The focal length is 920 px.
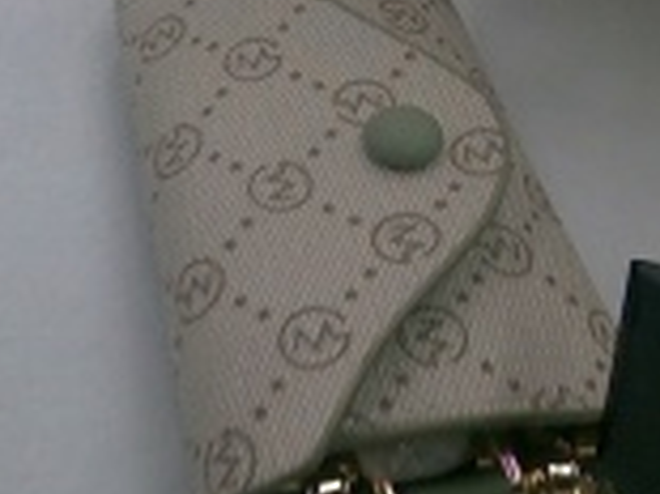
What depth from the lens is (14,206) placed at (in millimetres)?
164

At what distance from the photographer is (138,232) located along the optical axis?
166 millimetres

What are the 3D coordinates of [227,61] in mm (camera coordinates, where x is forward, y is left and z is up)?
(168, 19, 33)

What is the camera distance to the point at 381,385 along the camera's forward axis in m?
0.13

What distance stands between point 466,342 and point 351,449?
0.94 inches

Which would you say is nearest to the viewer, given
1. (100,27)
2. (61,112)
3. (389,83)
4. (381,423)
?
(381,423)

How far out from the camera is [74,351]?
146mm

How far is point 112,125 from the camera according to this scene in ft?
0.60

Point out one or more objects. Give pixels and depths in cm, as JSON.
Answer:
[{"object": "beige monogrammed key pouch", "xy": [321, 249], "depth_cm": 14.1}]

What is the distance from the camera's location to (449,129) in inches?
6.09

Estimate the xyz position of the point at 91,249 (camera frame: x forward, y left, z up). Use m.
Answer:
(0.161, 0.043, 0.000)

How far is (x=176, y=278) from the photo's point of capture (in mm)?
145

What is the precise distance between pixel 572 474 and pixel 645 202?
76mm

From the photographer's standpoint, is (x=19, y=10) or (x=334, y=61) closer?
(x=334, y=61)

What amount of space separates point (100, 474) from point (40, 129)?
0.08m

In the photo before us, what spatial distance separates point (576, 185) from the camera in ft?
0.64

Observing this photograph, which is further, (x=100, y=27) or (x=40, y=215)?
(x=100, y=27)

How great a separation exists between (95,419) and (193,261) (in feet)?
0.10
